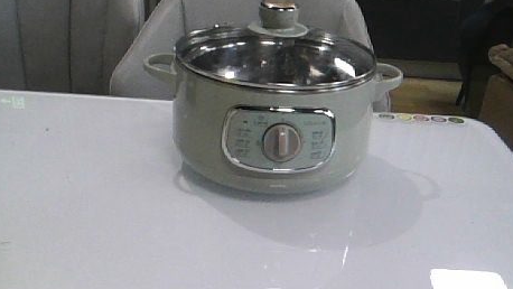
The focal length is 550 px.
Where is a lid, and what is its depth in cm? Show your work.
Pixel: (274, 54)
Opposite edges: (176, 45), (362, 45)
Span in pixels = 362 - 176 = 186 px
Real span ≈ 22.4 cm
Distance from the camera = focal length · real span / span in pixels = 550 · 22.4 / 186 = 66.2 cm
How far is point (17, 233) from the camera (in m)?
0.552
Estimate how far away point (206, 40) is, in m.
0.655
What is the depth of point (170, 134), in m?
0.775
